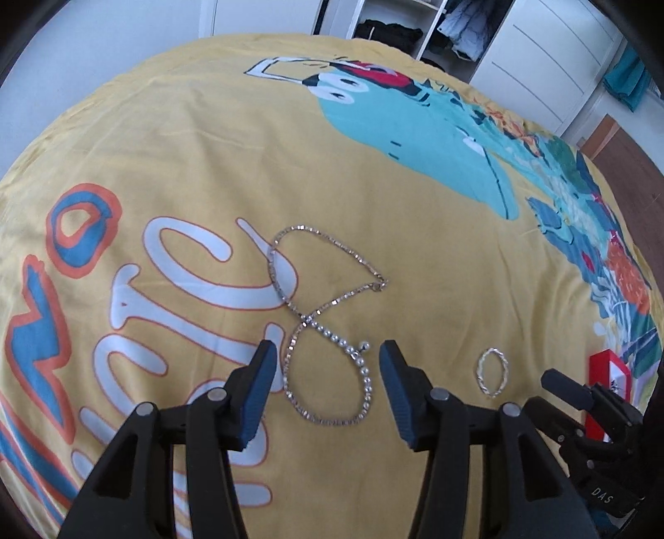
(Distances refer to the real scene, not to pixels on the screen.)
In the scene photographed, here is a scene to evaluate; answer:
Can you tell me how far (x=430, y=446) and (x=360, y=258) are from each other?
5.17 inches

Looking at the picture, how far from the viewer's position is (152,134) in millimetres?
179

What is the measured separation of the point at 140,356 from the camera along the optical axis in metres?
0.103

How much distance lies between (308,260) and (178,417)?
0.394 ft

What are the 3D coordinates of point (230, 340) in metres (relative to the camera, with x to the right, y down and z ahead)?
(-0.052, 0.033, 0.126)

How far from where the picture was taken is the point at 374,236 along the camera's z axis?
186 millimetres

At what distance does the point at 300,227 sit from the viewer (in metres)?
0.172

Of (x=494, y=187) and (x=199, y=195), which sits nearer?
(x=199, y=195)

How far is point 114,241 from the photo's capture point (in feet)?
0.411

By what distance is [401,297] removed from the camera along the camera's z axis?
6.72 inches

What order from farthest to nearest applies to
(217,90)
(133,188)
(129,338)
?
(217,90) → (133,188) → (129,338)

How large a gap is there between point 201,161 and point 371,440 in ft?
0.767

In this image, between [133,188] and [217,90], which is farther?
[217,90]

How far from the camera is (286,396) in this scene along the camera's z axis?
12.4 cm

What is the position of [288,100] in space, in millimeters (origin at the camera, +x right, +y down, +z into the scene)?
(-49, -215, 252)

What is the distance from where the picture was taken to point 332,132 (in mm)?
236

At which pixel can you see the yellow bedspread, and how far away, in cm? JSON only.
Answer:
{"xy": [187, 145], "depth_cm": 17.8}

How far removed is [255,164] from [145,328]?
0.147 metres

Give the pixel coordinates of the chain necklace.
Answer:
(326, 331)
